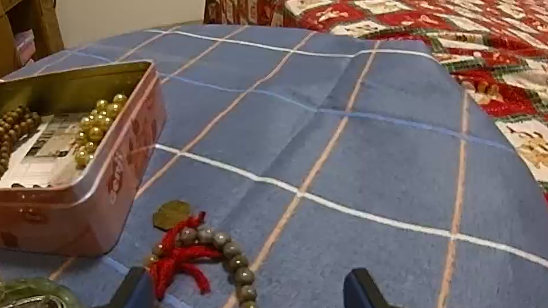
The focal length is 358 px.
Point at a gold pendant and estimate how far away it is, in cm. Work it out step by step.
Position in the image: (170, 213)
Edges: (153, 224), (188, 203)
Size in the image = √((188 − 153)² + (224 − 203)²) = 41 px
Real size ≈ 2.4 cm
Distance from the camera = focal length × real size / size in the image = 358 × 2.4 / 41 = 21.0 cm
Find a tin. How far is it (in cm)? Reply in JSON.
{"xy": [51, 217], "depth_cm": 15.9}
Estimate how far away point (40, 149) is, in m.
0.26
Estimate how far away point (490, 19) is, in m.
0.53
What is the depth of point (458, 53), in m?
0.34
